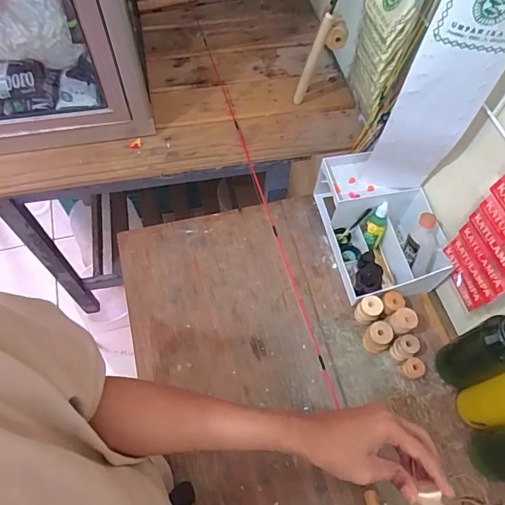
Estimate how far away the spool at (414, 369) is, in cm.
64.4
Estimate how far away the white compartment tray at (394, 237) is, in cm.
71.1
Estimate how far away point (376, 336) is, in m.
0.63
